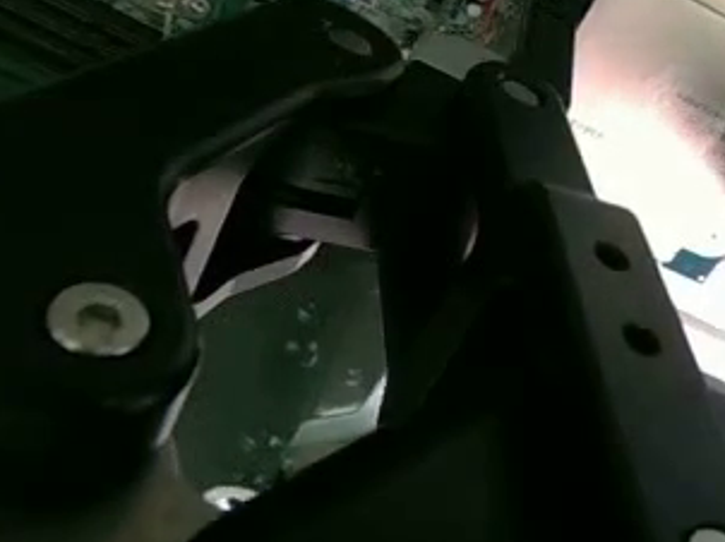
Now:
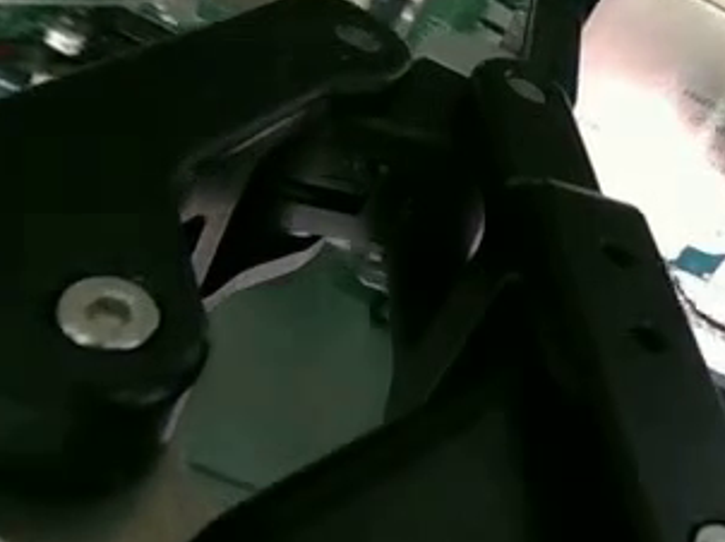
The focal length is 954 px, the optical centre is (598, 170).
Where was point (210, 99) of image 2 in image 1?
on the gripper
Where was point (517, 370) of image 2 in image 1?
on the gripper
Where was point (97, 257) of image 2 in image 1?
on the gripper
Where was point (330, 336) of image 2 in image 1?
hidden
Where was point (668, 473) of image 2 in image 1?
on the gripper
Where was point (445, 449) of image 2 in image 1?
on the gripper
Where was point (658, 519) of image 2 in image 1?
on the gripper
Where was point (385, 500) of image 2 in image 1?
on the gripper
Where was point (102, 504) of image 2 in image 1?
on the gripper
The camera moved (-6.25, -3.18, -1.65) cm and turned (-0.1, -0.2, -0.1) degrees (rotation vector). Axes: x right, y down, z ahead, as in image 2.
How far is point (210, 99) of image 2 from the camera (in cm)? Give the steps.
Match in image 1: it moves with the camera, so can't triangulate
Depth by eye ≈ 8.9 cm
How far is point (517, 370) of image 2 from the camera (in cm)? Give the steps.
Match in image 1: it moves with the camera, so can't triangulate
Depth by eye ≈ 8.2 cm
